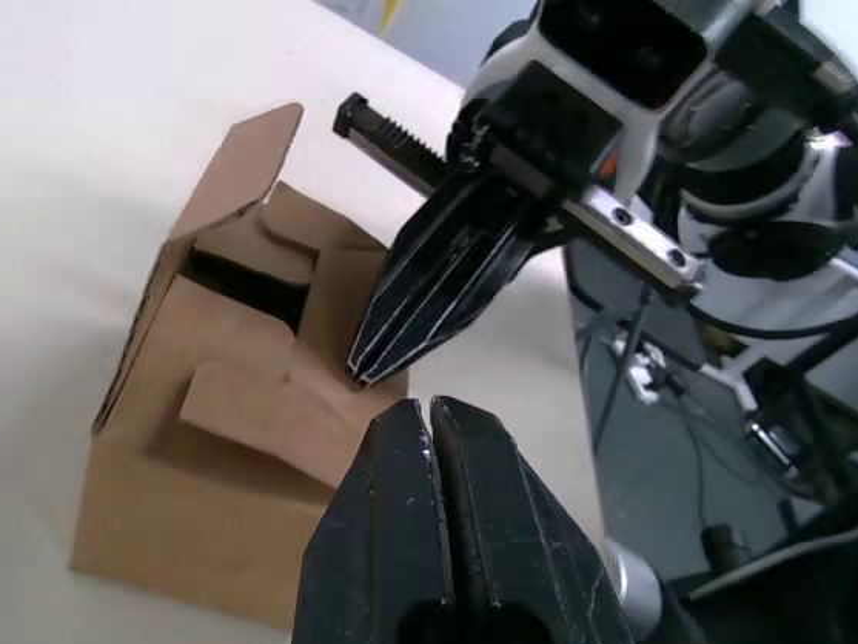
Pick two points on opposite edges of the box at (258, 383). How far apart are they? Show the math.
True span ≈ 11.7 cm
Edge pixels: (178, 598), (325, 208)
Apparent span = √((325 - 178)² + (598 - 208)²) = 417 px
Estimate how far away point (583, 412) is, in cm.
32.7
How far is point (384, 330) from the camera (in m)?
0.148
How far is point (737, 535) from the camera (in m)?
0.598
